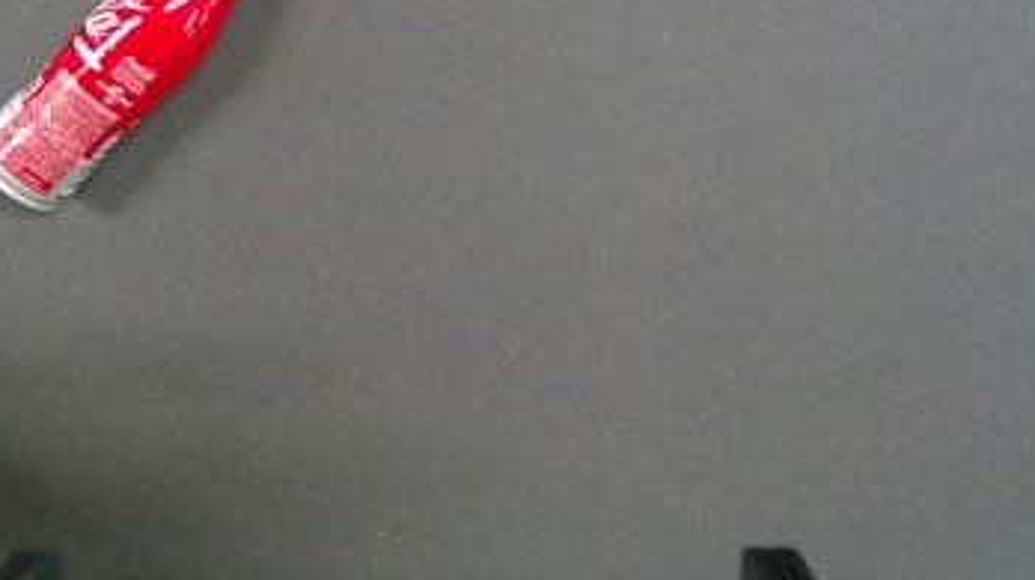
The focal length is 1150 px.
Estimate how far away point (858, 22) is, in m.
0.58
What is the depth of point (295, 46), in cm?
58.3
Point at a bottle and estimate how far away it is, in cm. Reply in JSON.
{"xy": [156, 25], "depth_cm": 53.6}
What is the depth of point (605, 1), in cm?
58.0
